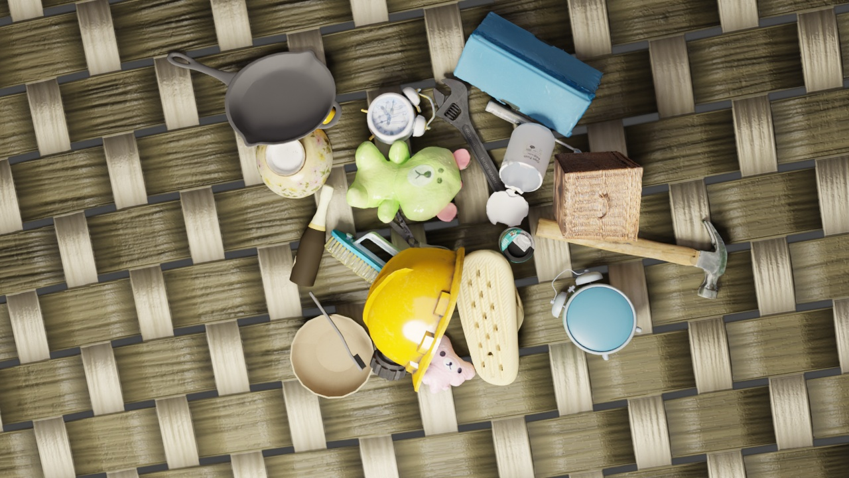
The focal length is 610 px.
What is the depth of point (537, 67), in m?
1.01
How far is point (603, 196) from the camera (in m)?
0.93
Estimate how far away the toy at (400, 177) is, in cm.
105.4
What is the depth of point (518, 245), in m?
1.02
